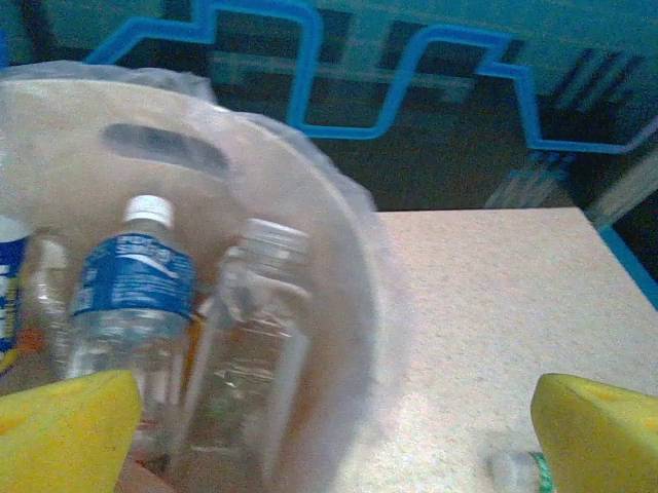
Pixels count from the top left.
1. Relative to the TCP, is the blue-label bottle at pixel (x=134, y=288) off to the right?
Nope
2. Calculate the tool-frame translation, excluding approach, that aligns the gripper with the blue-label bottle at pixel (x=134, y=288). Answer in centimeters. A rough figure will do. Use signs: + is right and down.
-11, 5
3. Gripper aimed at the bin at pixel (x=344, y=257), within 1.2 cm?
Nope
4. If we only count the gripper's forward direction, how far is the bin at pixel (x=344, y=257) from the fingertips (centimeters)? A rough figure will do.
12
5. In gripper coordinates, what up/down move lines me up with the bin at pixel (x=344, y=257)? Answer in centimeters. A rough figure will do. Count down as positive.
3
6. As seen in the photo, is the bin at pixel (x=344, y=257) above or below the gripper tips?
Above
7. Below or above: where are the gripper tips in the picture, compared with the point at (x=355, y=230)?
Below
